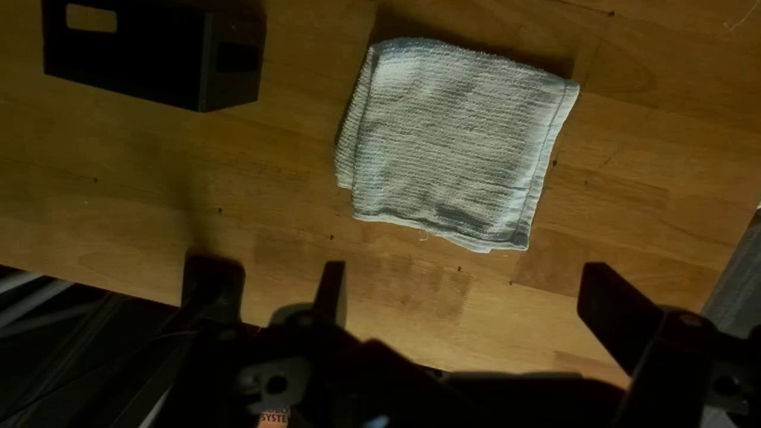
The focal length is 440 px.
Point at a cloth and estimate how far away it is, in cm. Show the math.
Pixel: (455, 145)
Endpoints: (346, 112), (545, 174)
Size in pixels = √((545 − 346)² + (174 − 112)²) = 208 px
Real size ≈ 22.9 cm
Distance = focal length × real size ÷ size in pixels = 440 × 22.9 ÷ 208 = 48.4 cm
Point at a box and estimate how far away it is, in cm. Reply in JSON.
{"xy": [136, 59], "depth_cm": 39.4}
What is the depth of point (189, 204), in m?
0.532
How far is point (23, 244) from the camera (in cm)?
56.8
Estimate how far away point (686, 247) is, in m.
0.511
